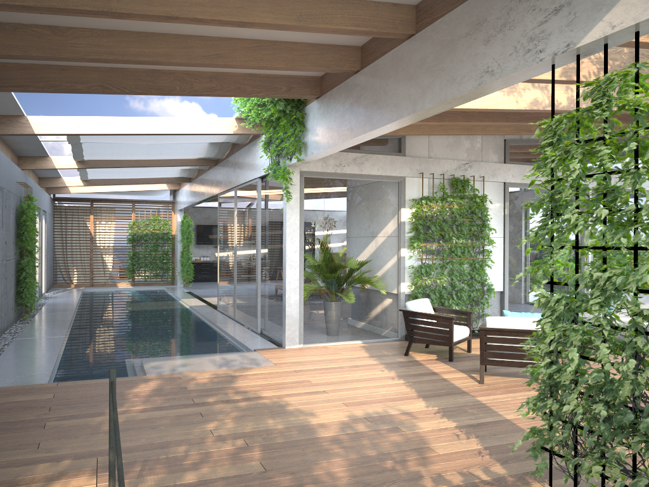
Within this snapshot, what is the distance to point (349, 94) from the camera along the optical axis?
623 centimetres

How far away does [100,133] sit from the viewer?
8589mm

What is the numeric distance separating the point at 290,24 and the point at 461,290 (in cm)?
599

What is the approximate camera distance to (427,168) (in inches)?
364

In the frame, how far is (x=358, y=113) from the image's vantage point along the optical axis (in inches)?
237

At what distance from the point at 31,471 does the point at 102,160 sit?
978 cm

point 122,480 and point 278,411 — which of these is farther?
point 278,411

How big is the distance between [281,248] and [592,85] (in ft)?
20.2

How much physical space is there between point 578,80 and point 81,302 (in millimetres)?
14600

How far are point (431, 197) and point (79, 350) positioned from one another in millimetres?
5979

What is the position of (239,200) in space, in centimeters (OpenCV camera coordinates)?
(-168, -86, 1119)

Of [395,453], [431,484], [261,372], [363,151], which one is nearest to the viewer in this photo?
[431,484]

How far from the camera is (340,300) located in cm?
873

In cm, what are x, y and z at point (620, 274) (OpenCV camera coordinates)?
(159, 17, 302)

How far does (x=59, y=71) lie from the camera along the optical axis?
6.00m

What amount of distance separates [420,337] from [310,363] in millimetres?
1588

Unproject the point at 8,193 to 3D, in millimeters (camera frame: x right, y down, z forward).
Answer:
(-5622, -885, 10002)

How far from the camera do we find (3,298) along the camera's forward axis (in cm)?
954

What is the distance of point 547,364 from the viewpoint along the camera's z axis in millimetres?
3573

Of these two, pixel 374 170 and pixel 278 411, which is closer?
pixel 278 411

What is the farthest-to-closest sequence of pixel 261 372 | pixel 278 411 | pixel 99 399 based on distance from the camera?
pixel 261 372 > pixel 99 399 > pixel 278 411

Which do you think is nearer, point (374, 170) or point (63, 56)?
point (63, 56)

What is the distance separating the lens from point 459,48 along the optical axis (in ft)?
14.2
